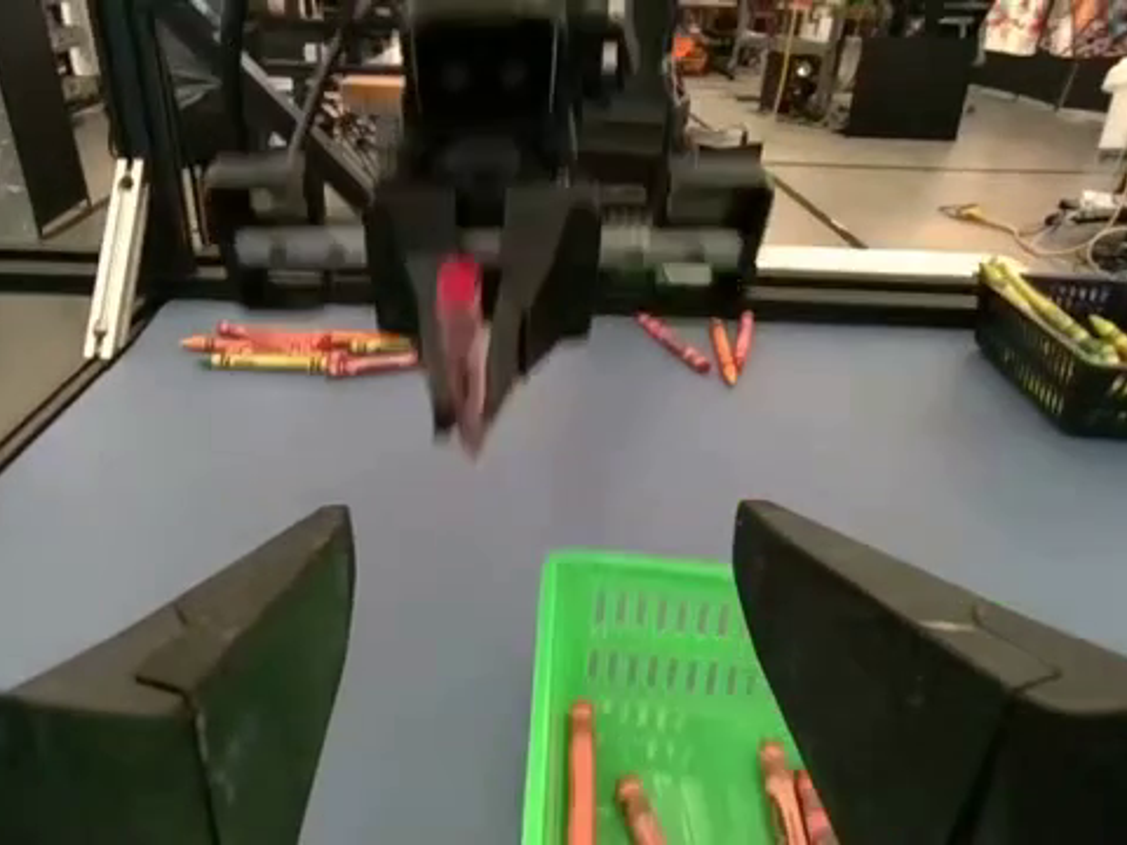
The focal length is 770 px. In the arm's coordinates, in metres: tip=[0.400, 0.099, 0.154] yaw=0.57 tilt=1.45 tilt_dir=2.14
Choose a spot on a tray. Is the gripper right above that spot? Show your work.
Tray: pixel (665, 681)
Going straight down, the gripper lands: below the image
Gap right in the image ≈ 0.061 m
Gap up in the image ≈ 0.110 m
Image right, in the arm's axes = (cos(yaw), sin(yaw)) = (cos(0.57), sin(0.57)) = (0.842, 0.540)
Image up, in the arm's axes = (-sin(yaw), cos(yaw)) = (-0.540, 0.842)
Move = gap right · image right + gap up · image up = 0.061 · (0.842, 0.540) + 0.110 · (-0.540, 0.842) = (-0.008, 0.126) m
Goal = tip + move = (0.400, 0.099) + (-0.008, 0.126) = (0.392, 0.225) m
Distance to move = √((-0.008)² + 0.126²) = 0.126 m
Lined up (within 0.02 m)? 0.126 ≥ 0.02, so no
